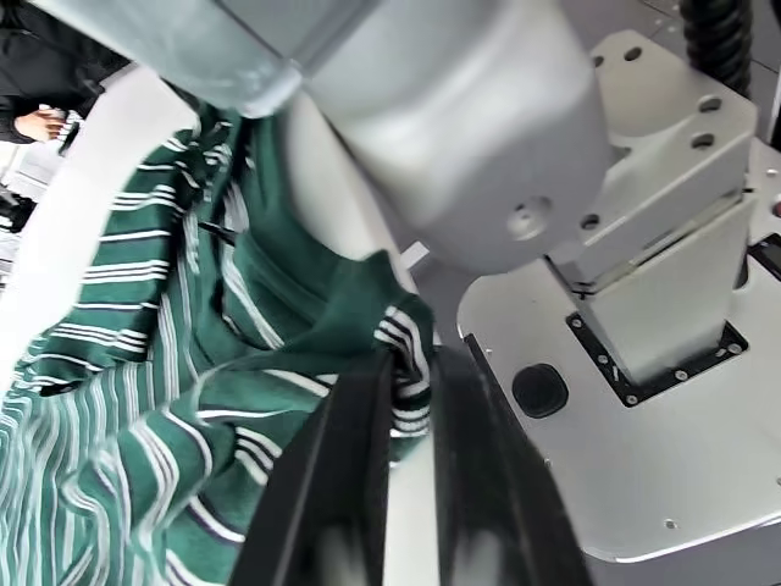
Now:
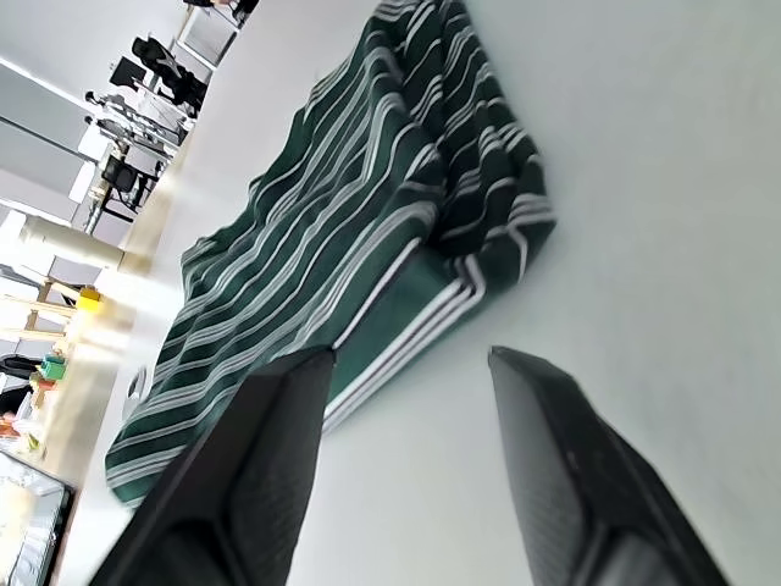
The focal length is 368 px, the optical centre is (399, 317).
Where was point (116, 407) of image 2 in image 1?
out of view
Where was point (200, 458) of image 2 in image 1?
on the gripper
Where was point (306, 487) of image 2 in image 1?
on the gripper
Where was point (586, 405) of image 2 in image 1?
on the gripper
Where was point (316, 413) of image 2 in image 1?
on the gripper
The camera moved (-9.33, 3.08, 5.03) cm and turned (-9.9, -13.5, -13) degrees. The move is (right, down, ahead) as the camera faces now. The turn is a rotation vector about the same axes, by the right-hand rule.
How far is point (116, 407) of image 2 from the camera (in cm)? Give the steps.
Match in image 1: out of view, so can't triangulate
Estimated depth ≈ 44.4 cm
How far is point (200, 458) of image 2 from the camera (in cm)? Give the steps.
Match in image 1: it moves with the camera, so can't triangulate
Estimated depth ≈ 5.7 cm
